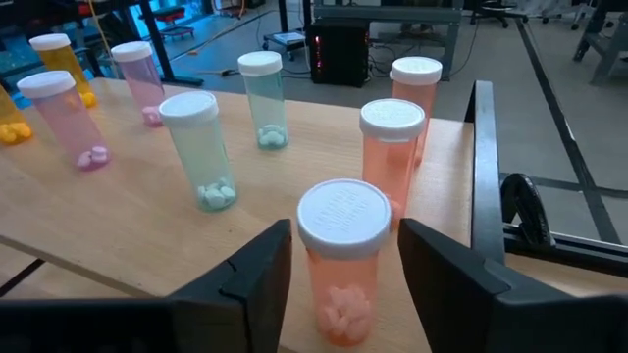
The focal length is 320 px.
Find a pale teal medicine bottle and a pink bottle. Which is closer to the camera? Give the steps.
Pale teal medicine bottle: at (188, 111), depth ≈ 14.3 cm
Pink bottle: at (49, 87), depth ≈ 18.2 cm
Compare the depths: 14.3 < 18.2
Closer: pale teal medicine bottle
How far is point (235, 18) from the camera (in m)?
4.596
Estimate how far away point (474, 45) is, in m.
3.351
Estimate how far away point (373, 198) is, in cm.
9.0
